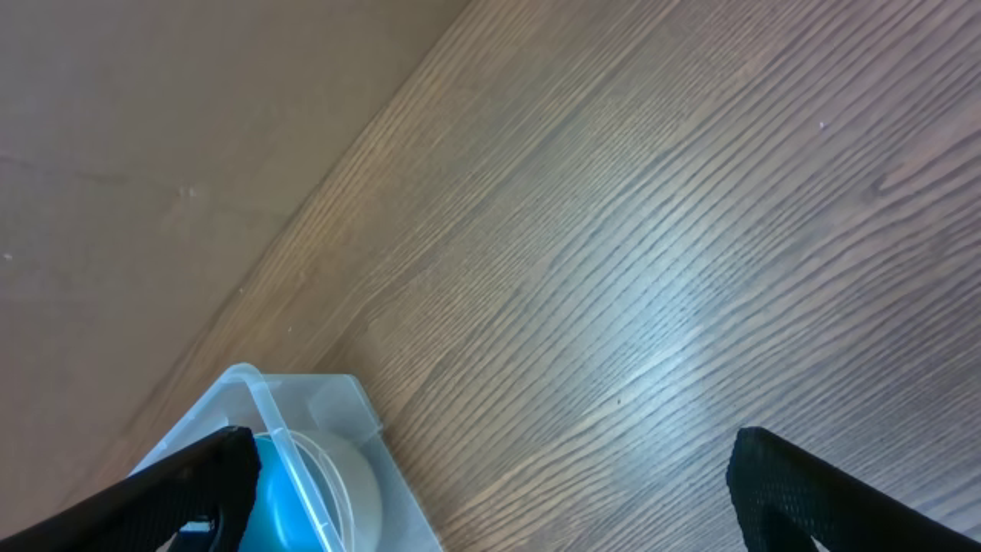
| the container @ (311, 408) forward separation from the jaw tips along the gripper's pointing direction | 0.311 meters. |
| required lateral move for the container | Left. |
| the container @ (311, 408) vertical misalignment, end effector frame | 0.248 meters down. |
